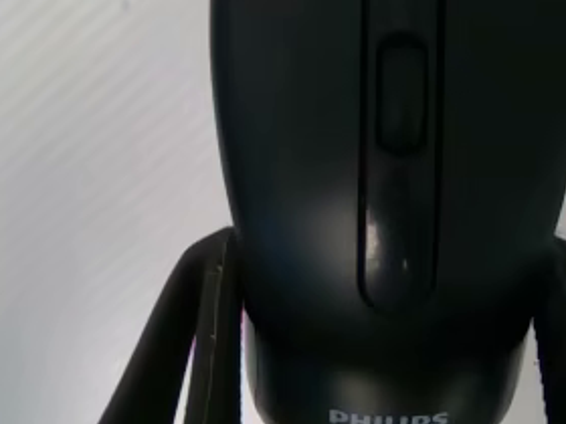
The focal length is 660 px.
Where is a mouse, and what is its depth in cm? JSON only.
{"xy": [403, 31], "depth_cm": 8.9}
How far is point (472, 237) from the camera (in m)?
0.098
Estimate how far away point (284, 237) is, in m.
0.100
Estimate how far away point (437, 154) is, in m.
0.094
